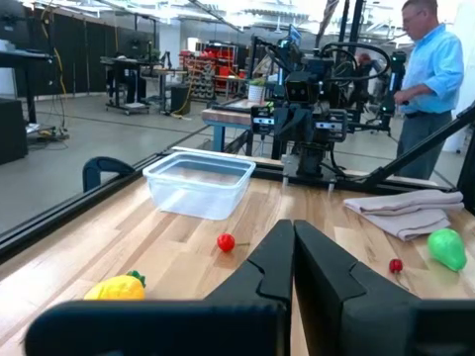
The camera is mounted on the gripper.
**How much jaw opening does the green pear require? (in cm) Just the number.**
4.5

**Report the depth value at the green pear. (in cm) Just the number.**
47.5

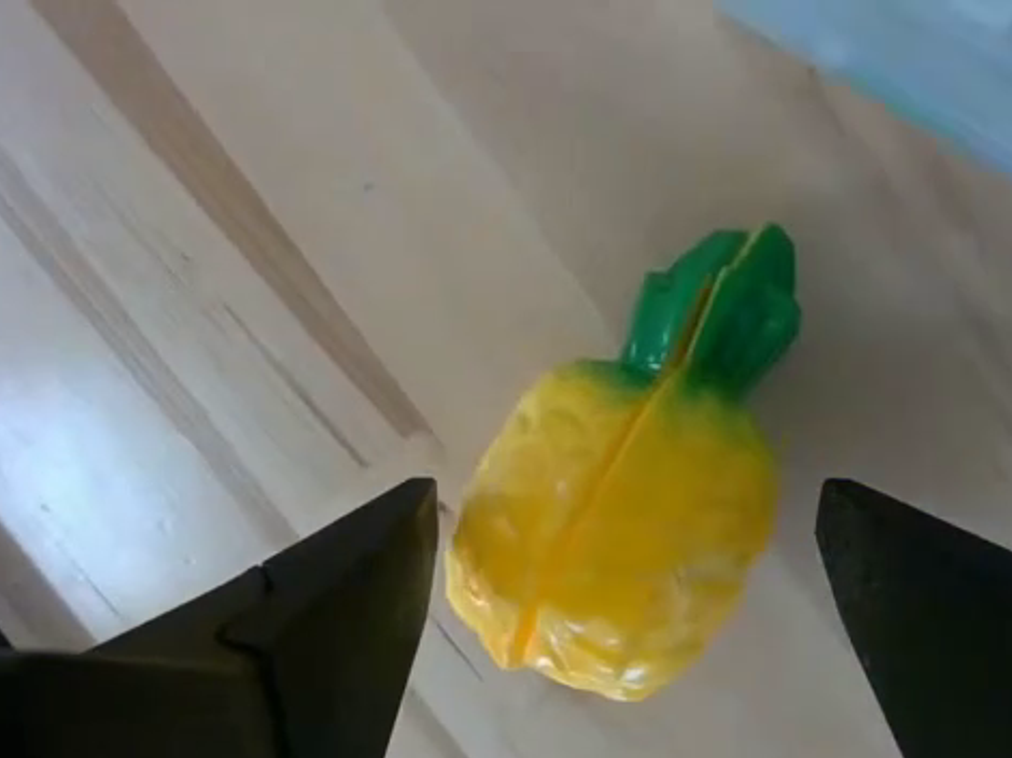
**How much jaw opening does the toy pineapple require? (in cm) Just the number.**
4.1

**Report the depth value at the toy pineapple. (in cm) Just the number.**
9.6

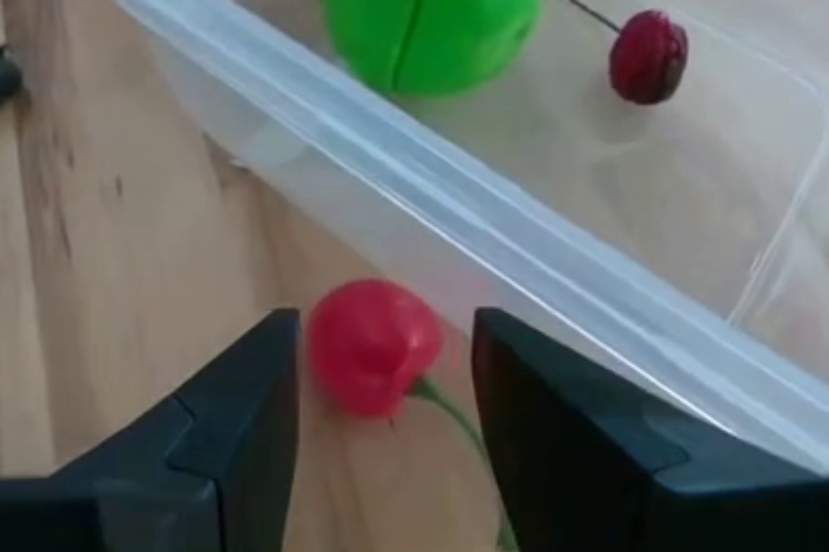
**How much jaw opening does the small red berry at [647, 57] require? (in cm) Just the number.**
1.9

**Report the depth value at the small red berry at [647, 57]. (in cm) Just the number.**
17.8

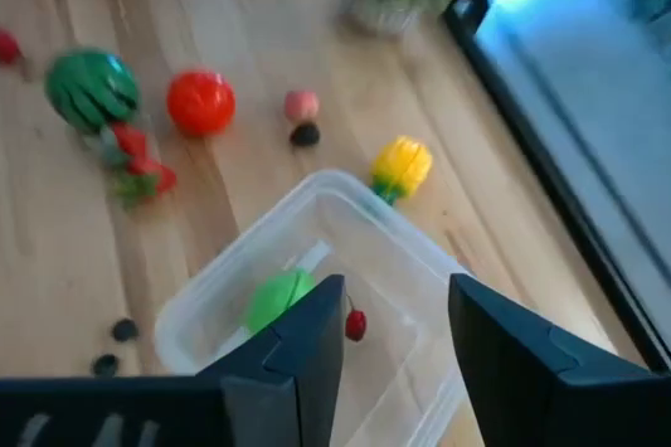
**How much jaw opening does the green fruit at [92, 87] require? (in cm) Just the number.**
5.9

**Report the depth value at the red cherry at [358, 320]. (in cm) Just the number.**
31.4

